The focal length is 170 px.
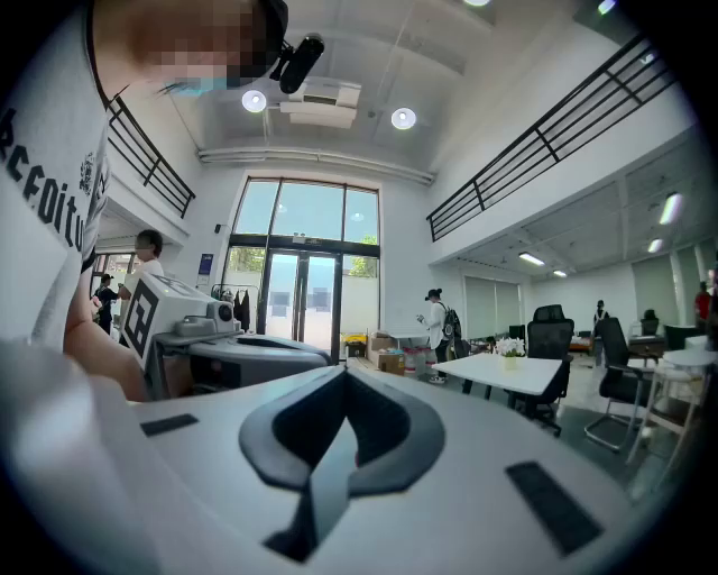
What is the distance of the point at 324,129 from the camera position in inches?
121.09

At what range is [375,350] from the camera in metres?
2.864

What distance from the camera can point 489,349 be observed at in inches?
128.98

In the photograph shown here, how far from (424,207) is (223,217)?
476.9 centimetres

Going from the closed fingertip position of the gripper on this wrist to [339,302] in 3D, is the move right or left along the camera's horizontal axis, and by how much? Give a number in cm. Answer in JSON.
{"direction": "left", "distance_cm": 26.8}

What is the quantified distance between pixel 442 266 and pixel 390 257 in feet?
4.467

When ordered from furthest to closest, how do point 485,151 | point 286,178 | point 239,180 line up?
point 286,178 → point 239,180 → point 485,151

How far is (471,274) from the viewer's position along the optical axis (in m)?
3.912

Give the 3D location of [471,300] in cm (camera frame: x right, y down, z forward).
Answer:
(305.9, 37.2, 380.4)

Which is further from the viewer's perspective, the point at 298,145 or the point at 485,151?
the point at 298,145

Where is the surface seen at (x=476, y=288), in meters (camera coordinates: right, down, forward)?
(3.278, 0.057, 3.895)

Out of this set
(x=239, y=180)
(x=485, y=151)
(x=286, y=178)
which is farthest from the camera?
(x=286, y=178)

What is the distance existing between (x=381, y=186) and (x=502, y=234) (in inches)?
114.55

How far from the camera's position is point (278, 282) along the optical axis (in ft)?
11.031

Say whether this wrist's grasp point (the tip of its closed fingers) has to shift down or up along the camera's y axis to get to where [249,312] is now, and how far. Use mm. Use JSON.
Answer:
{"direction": "down", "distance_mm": 454}

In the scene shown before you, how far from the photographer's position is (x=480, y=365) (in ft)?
2.889

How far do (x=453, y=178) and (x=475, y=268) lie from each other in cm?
238.7

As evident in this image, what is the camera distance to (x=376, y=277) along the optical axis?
149.87 inches

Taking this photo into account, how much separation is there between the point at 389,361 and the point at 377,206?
3.534m

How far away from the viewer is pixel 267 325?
124.99 inches

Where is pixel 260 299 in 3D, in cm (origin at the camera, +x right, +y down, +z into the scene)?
(-183.5, 26.8, 314.9)

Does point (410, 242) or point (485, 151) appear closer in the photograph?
point (485, 151)

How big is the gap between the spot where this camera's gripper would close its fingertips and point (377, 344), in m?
3.084

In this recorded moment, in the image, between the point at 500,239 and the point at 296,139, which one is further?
the point at 296,139

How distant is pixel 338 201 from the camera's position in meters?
3.857

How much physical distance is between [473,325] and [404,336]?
2.250 m

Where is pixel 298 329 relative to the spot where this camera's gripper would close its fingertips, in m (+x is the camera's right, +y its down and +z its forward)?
(-1.077, 0.834, 3.185)
